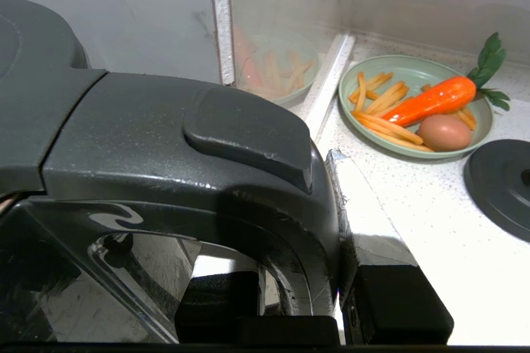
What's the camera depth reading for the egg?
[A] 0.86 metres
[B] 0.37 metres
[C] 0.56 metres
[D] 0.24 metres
B

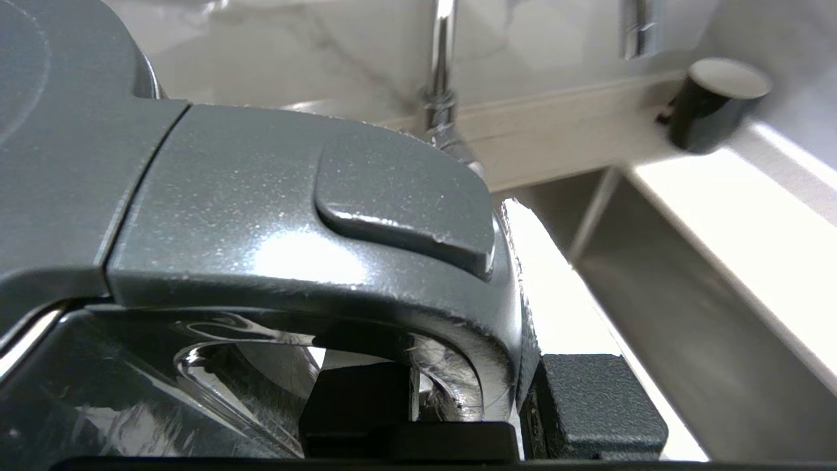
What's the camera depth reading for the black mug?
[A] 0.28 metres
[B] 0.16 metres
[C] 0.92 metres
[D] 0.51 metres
D

